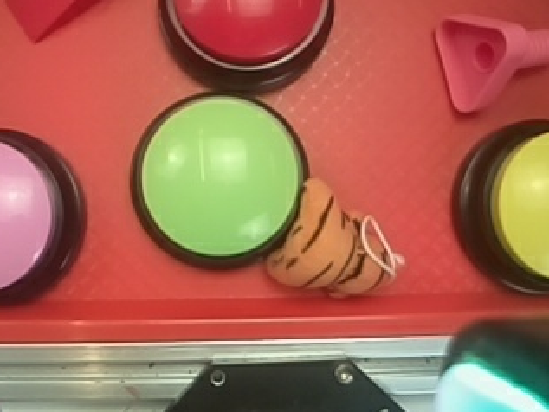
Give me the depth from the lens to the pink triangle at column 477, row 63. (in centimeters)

28.6 centimetres.

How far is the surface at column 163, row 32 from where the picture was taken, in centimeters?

28.9 centimetres.

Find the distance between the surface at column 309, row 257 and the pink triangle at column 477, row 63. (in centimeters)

12.9 centimetres.

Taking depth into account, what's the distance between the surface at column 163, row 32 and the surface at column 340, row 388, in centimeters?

19.8 centimetres.

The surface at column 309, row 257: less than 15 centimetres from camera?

No.

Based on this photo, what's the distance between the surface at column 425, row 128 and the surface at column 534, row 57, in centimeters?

6.3 centimetres.

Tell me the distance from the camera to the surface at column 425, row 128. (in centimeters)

30.2 centimetres.

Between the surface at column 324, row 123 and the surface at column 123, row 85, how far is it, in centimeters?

10.6 centimetres.

